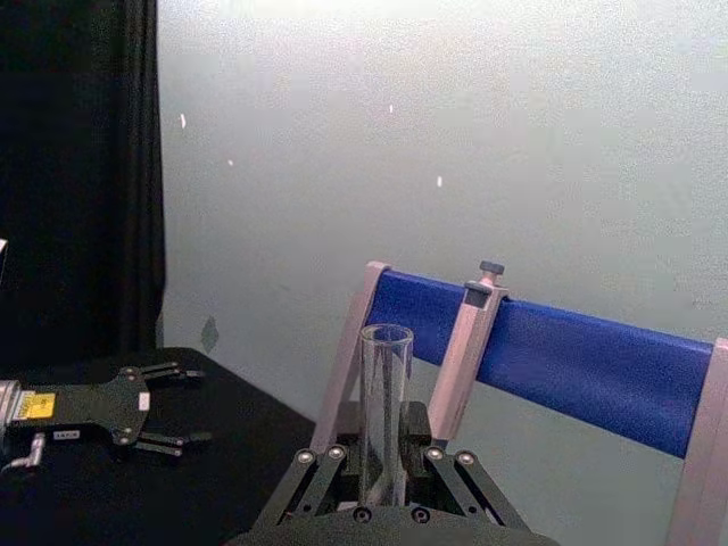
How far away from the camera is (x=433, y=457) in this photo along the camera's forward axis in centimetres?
14.1

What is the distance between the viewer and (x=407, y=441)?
14.6 cm

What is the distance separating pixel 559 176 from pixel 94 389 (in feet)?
1.500

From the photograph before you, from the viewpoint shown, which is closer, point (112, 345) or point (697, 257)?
point (697, 257)

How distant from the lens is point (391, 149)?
1.784ft

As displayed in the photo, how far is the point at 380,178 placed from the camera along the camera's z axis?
0.560m

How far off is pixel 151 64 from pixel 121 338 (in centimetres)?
57.8

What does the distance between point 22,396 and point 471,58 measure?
517mm

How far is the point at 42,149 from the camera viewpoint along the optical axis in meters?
0.823

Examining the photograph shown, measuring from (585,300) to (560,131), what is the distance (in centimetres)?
15.8

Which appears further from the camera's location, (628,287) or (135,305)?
(135,305)

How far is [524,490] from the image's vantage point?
452 mm

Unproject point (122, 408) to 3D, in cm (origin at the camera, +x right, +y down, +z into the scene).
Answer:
(-20.3, 11.5, 37.7)

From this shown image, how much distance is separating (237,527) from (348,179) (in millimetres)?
421

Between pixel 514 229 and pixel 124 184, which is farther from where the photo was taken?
pixel 124 184

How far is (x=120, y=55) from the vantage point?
2.920 feet

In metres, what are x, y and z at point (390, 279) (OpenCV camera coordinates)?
(0.027, 0.005, 0.417)

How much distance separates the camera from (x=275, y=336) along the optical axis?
2.378 ft

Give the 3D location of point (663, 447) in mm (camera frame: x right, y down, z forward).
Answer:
(176, 102, 259)

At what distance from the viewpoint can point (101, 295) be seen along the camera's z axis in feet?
3.081

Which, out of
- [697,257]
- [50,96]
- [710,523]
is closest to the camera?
[710,523]

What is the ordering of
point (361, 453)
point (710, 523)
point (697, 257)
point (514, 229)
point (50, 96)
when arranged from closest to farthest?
point (361, 453) < point (710, 523) < point (697, 257) < point (514, 229) < point (50, 96)

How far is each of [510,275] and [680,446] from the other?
22.5 cm
